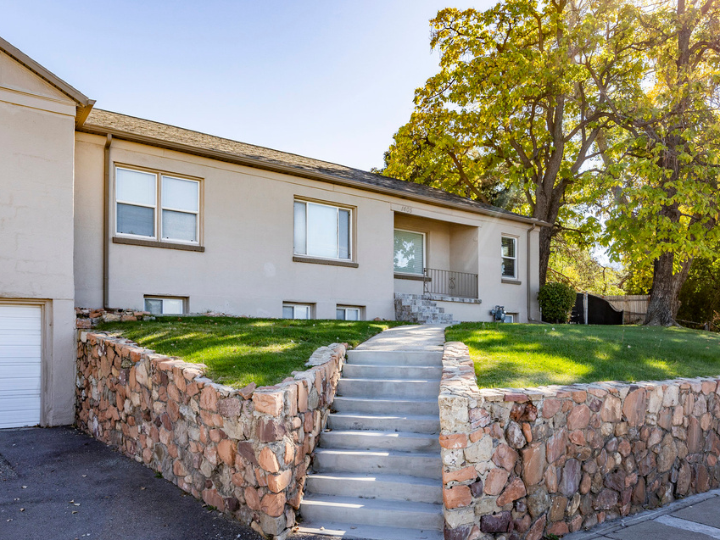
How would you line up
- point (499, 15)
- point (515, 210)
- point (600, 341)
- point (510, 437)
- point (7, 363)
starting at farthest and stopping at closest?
1. point (515, 210)
2. point (499, 15)
3. point (600, 341)
4. point (7, 363)
5. point (510, 437)

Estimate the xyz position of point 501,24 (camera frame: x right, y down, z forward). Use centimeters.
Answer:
(537, -936, 2142)

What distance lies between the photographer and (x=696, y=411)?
698 centimetres

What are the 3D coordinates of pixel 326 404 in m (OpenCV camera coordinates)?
(-0.38, 1.55, 6.41)

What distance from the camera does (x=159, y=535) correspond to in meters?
4.98

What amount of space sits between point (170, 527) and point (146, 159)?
792 centimetres

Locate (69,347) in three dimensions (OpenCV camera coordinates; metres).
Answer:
(-4.77, 1.26, 8.98)

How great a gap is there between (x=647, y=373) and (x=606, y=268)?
32008mm

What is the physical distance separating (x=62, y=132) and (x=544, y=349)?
28.1 feet

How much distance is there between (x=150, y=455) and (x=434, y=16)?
67.0 ft

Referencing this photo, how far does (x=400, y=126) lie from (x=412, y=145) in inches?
37.7

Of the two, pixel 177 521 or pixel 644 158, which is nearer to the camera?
pixel 177 521

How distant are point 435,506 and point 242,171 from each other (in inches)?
356

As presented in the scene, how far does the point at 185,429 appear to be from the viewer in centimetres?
604

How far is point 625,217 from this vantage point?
16.7 meters

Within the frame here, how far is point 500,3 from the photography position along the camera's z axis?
69.2 feet

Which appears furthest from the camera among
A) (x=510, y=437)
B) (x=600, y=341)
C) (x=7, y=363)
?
(x=600, y=341)

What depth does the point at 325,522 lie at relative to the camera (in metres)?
5.19

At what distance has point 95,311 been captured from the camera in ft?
32.0

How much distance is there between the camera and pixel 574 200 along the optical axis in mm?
23174

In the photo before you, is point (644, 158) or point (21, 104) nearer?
point (21, 104)

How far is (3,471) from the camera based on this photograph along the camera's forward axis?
657cm

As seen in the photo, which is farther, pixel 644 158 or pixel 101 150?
pixel 644 158
